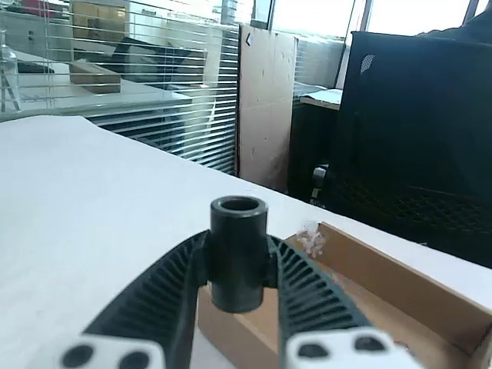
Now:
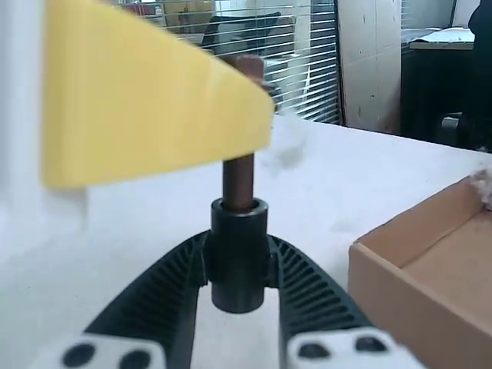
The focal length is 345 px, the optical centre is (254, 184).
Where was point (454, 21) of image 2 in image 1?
[337, 84]
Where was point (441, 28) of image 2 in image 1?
[327, 88]
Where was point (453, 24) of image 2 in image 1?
[336, 86]
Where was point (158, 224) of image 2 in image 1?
[44, 256]
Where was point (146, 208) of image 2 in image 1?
[32, 239]
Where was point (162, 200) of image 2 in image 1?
[50, 231]
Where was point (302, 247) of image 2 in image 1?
hidden
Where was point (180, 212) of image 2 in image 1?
[67, 245]
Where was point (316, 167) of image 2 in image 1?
[199, 210]
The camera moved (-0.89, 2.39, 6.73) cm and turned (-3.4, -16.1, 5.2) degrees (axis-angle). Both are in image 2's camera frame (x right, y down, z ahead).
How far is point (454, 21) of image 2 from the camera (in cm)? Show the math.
Same point in image 1: (337, 84)
Lens distortion: small
With the camera's turn undone = (337, 84) rotated by (3.4, 16.1, -5.2) degrees = (441, 35)
Parallax in y = 35 − 21 = 14 px
Pixels from centre = 35 − 184 = -149 px
Depth = (focal length × move down − pixels from centre × move ahead) ÷ parallax = (345 × 2.39 − (-149) × 6.73) ÷ 14 = (824.55 − (-1002.77)) ÷ 14 = 1827.32 ÷ 14 = 130.5 cm
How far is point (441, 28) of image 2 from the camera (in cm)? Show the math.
Same point in image 1: (327, 88)
Lens distortion: small
With the camera's turn undone = (327, 88) rotated by (3.4, 16.1, -5.2) degrees = (429, 42)
Parallax in y = 42 − 28 = 14 px
Pixels from centre = 42 − 184 = -142 px
Depth = (focal length × move down − pixels from centre × move ahead) ÷ parallax = (345 × 2.39 − (-142) × 6.73) ÷ 14 = (824.55 − (-955.66)) ÷ 14 = 1780.21 ÷ 14 = 127.2 cm
